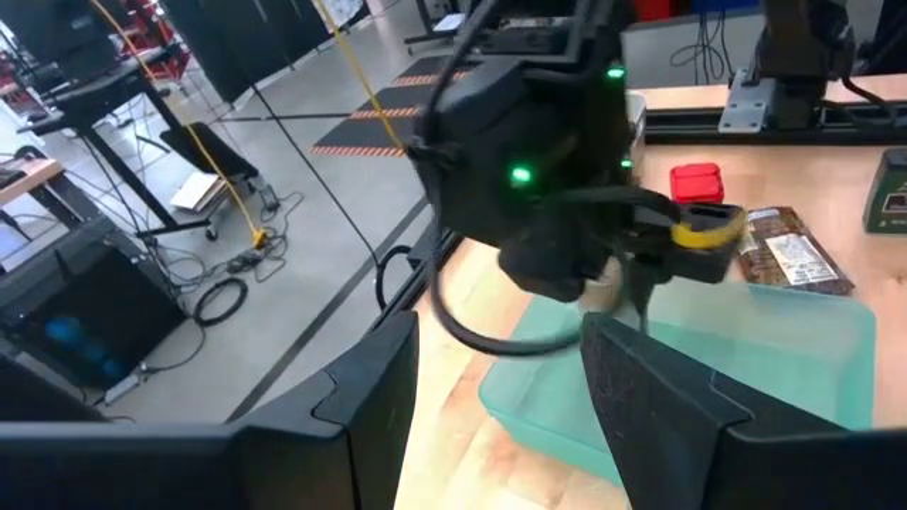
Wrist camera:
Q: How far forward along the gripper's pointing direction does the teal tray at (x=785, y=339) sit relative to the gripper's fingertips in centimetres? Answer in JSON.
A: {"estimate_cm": 25.6}
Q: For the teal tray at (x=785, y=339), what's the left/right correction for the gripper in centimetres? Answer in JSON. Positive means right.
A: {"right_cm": 27.7}
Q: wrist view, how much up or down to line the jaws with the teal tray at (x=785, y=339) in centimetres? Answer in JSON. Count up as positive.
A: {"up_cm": -14.7}
